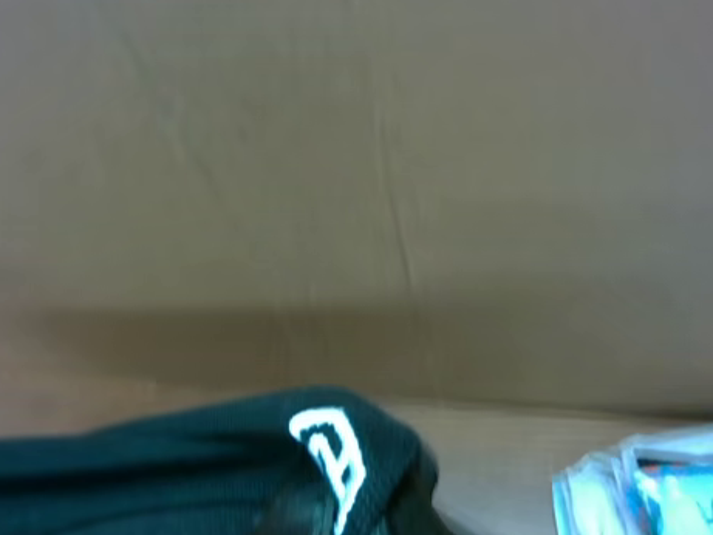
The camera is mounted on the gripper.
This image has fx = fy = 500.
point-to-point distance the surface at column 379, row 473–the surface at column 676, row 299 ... 41.9 cm
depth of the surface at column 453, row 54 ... 28.4 cm
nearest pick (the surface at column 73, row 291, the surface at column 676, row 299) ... The surface at column 676, row 299
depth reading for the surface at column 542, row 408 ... 57.9 cm
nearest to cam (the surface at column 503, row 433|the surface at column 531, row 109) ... The surface at column 531, row 109
